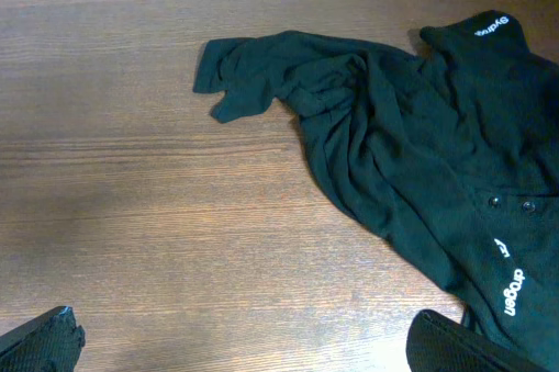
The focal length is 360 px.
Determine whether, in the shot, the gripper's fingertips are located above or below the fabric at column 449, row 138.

below

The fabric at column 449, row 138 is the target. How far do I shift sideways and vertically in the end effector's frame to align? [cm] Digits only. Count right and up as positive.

24.5, -4.1

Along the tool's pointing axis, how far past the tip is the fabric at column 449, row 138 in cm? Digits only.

34.5

